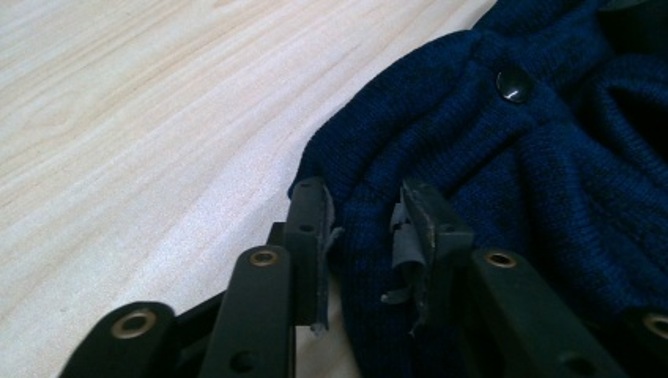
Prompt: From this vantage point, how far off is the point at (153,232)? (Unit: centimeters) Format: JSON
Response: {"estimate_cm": 11}

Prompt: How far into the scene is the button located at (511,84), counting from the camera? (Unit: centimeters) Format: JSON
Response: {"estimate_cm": 9}

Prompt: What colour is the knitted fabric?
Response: Dark navy blue

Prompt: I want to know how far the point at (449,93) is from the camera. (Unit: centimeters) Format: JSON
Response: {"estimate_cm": 9}

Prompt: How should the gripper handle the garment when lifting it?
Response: Pinch a fold of the fabric firmly and lift slowly so the knit doesn't snag or stretch.

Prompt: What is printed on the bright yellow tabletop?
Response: The tabletop isn't bright yellow; it is a pale surface with a wood-grain pattern.

